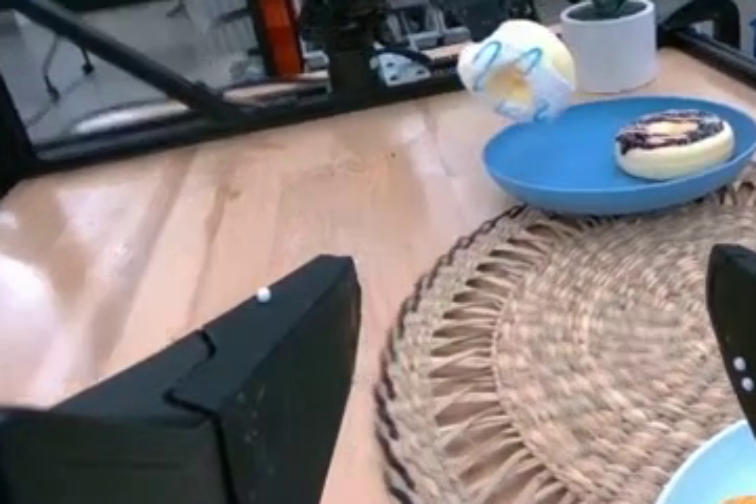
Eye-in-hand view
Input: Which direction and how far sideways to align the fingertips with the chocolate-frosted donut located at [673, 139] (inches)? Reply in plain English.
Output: The lateral move that lines the hand up with the chocolate-frosted donut located at [673, 139] is 5.0 inches to the right.
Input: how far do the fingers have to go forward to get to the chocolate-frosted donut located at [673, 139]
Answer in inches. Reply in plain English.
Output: The approach depth from the fingertips to the chocolate-frosted donut located at [673, 139] is about 13.6 inches.
